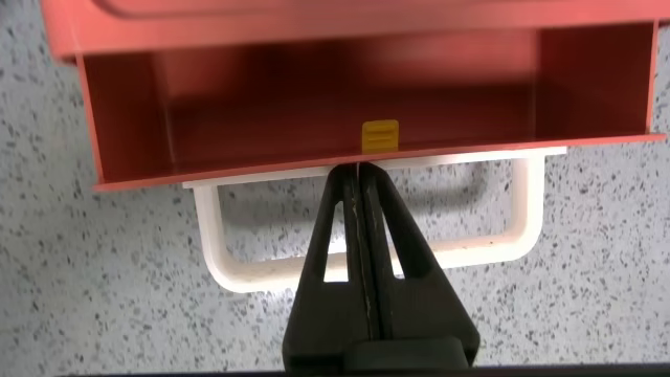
What's the z-distance of the open drawer seen at (356, 94) from the camera?
155 millimeters
What's the z-distance of the point at (266, 131) from the camera?
155 millimeters
What's the z-distance of the point at (647, 196) from the camera?
205 millimeters
